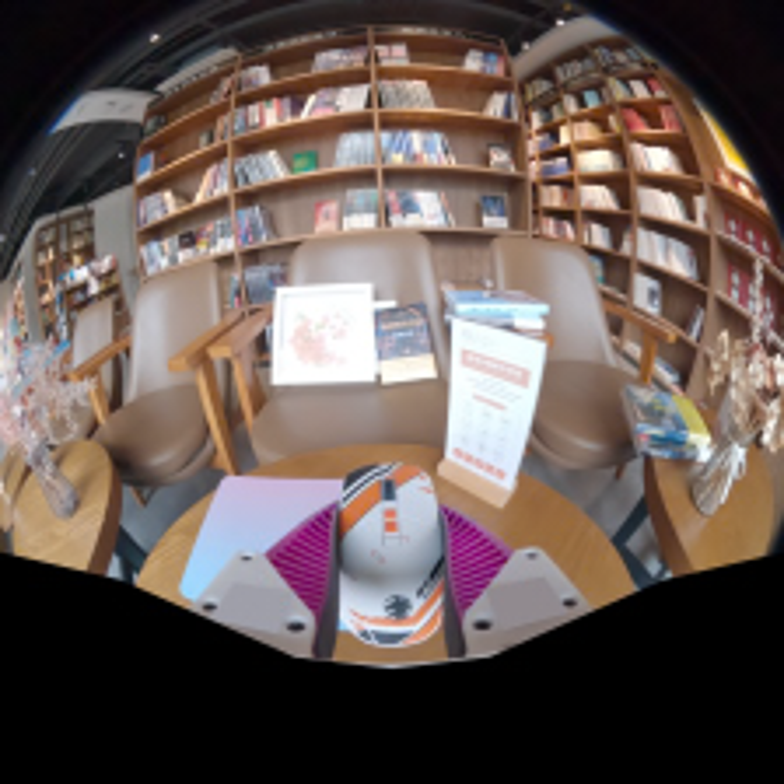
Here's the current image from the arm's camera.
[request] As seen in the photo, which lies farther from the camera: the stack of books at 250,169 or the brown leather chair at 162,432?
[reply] The stack of books
